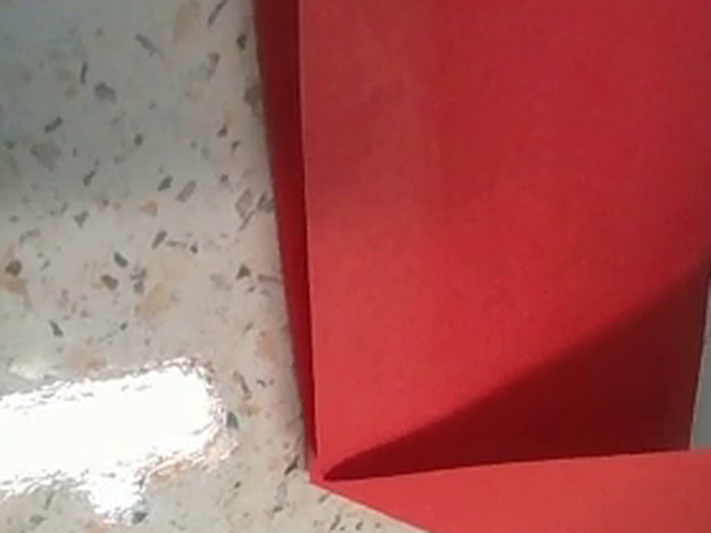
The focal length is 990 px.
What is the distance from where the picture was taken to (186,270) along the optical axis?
130 mm

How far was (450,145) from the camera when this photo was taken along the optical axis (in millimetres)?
147

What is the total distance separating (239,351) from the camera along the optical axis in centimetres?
13.9

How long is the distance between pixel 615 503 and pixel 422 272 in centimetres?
6.5

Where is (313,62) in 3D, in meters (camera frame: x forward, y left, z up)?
(0.130, 0.006, 0.026)

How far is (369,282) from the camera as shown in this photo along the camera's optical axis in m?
0.145

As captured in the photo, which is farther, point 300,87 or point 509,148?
point 509,148

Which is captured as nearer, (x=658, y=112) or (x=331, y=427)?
(x=331, y=427)

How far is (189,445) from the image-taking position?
0.139 metres

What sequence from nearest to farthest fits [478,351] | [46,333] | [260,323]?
[46,333]
[260,323]
[478,351]

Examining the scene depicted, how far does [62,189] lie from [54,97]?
0.43 inches

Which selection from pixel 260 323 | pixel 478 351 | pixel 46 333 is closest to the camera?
pixel 46 333

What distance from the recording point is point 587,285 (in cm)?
17.3

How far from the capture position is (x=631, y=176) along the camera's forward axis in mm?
171

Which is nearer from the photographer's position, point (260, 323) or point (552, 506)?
point (260, 323)

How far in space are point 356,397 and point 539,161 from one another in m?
0.046

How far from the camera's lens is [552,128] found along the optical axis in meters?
0.157

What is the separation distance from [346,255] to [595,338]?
59mm

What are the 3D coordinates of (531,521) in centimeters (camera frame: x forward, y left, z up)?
(17.9, -3.1, -4.6)

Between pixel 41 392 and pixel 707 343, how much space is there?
0.471 feet

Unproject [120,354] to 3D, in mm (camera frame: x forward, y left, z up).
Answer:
(128, 31, -12)

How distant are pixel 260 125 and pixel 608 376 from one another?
8.9 cm

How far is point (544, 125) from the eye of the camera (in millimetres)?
155
